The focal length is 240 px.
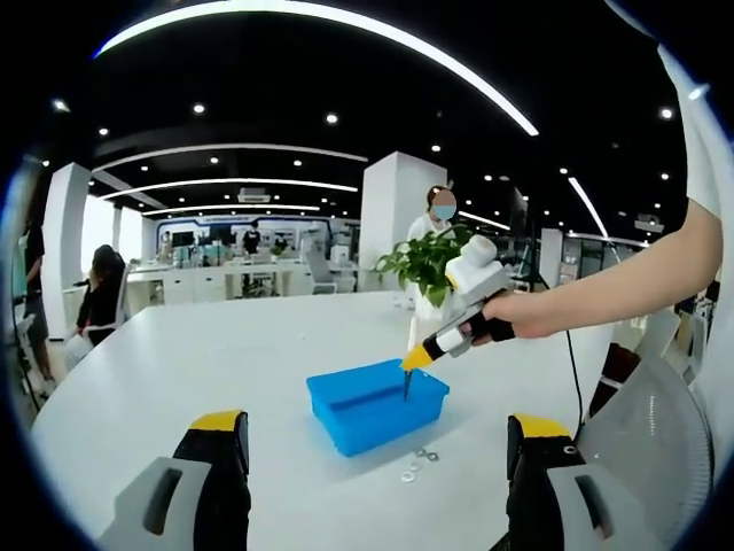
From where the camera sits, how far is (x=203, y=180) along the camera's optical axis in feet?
11.12

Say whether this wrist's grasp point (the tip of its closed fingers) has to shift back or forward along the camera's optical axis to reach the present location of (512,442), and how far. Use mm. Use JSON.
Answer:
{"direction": "back", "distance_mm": 34}

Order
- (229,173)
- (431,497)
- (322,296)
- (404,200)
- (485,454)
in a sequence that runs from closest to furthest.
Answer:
(431,497) < (485,454) < (322,296) < (404,200) < (229,173)

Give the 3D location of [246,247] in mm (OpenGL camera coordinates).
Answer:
(-2815, 1088, -4430)

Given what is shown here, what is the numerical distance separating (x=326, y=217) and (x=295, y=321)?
15.518 feet

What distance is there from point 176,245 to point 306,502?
522.0cm

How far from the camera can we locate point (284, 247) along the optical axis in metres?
4.76

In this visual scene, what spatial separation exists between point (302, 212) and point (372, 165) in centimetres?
219.6

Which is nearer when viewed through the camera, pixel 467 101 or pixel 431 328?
pixel 431 328

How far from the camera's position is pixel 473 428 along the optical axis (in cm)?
29.4

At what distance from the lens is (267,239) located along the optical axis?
15.121 ft

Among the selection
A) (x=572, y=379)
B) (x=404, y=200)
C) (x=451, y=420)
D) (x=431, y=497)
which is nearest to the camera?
(x=431, y=497)

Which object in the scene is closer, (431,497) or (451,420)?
(431,497)

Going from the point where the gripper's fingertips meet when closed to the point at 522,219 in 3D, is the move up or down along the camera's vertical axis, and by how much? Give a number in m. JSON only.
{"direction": "up", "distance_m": 0.670}

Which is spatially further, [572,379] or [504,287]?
[572,379]

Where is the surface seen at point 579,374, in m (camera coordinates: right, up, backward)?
(0.474, -0.179, -0.408)

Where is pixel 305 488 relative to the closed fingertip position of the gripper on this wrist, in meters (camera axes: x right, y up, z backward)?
(-0.081, -0.137, -0.070)

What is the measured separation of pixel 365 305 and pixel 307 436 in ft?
2.52

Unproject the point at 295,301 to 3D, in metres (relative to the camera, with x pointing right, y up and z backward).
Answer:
(-0.376, -0.009, -1.025)

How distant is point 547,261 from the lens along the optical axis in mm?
4901

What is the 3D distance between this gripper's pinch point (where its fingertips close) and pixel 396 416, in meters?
0.17

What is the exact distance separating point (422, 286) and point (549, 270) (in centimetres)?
578.5

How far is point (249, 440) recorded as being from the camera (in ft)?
0.78

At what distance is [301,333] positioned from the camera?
2.131ft

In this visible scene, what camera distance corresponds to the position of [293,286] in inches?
108.13

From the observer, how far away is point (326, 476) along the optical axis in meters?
0.21

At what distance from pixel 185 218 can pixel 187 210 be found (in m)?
0.23
